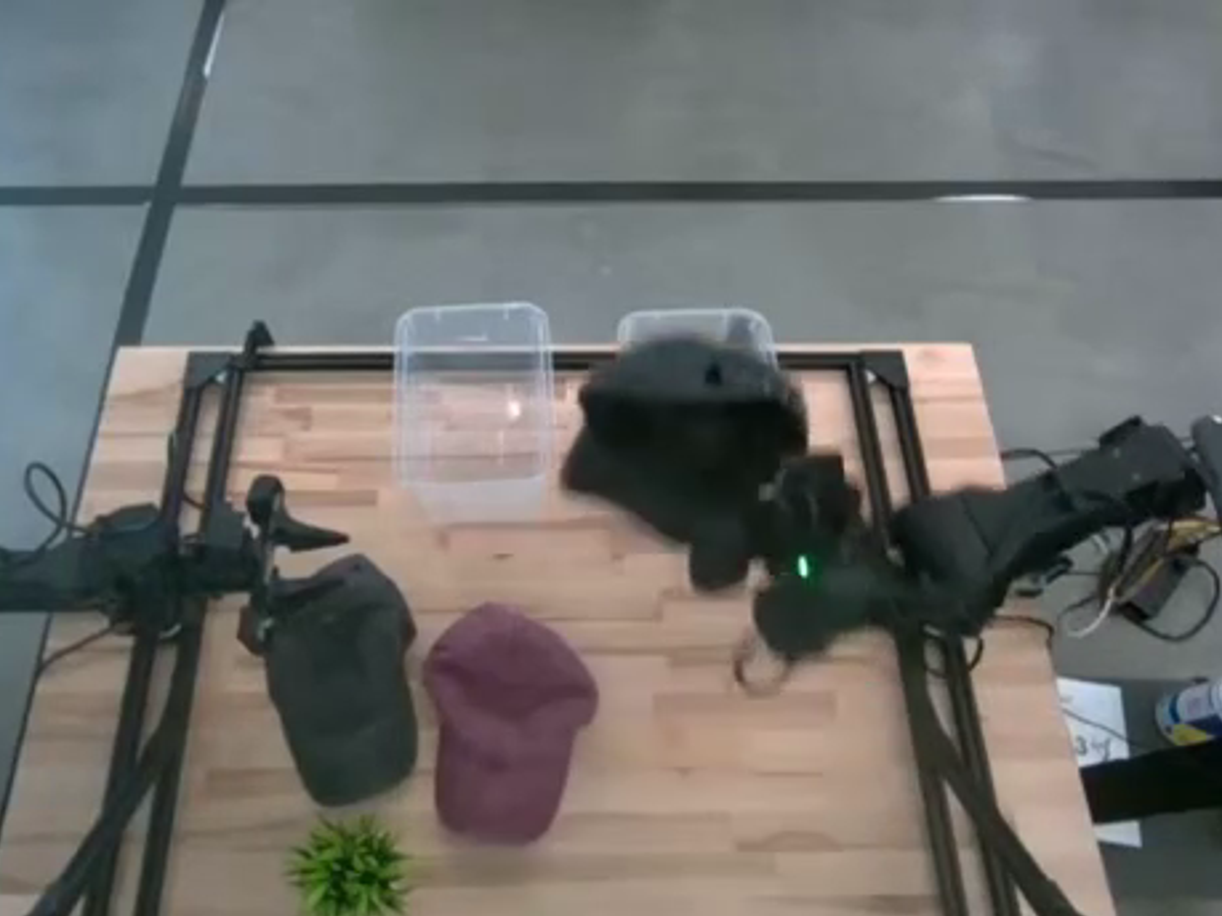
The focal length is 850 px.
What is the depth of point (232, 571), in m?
0.840
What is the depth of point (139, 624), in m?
0.911
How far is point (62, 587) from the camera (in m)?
0.846
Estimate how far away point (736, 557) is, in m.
0.690
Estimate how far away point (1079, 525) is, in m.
0.760
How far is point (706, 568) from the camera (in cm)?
68.5
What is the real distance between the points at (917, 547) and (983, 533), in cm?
4.4
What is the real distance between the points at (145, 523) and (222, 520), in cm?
6.8
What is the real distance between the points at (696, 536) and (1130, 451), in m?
0.324
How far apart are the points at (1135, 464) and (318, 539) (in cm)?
72.4
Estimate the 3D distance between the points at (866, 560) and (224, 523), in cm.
57.2
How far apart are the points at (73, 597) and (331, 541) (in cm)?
26.3
